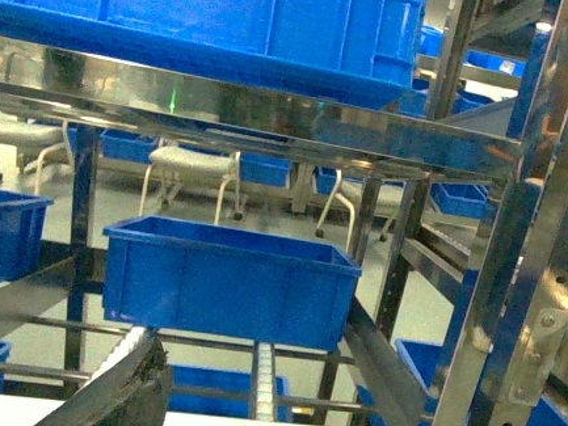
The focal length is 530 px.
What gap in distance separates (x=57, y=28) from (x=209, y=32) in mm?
124

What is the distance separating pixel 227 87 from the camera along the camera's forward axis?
463 mm

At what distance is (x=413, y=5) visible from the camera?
1.548ft

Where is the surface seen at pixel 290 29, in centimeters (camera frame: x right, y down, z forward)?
(0.7, -16.0, 46.8)

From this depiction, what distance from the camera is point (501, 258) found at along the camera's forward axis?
522 mm

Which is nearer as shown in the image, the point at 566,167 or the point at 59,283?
the point at 566,167

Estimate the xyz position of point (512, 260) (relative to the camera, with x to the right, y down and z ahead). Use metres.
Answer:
(0.237, 0.049, 0.523)

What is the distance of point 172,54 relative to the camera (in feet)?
1.561

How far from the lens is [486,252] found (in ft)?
1.718

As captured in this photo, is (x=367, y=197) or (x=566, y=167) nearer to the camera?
(x=566, y=167)

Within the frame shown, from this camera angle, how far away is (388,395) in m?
0.856

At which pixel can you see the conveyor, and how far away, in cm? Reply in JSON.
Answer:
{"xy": [541, 243], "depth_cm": 56.5}

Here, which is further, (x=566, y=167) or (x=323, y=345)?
(x=323, y=345)

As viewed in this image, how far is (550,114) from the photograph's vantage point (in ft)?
1.580

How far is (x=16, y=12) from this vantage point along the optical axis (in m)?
0.452

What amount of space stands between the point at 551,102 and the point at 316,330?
2.160 feet

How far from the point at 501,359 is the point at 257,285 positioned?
50.3 centimetres

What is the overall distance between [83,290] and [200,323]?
44.0 centimetres
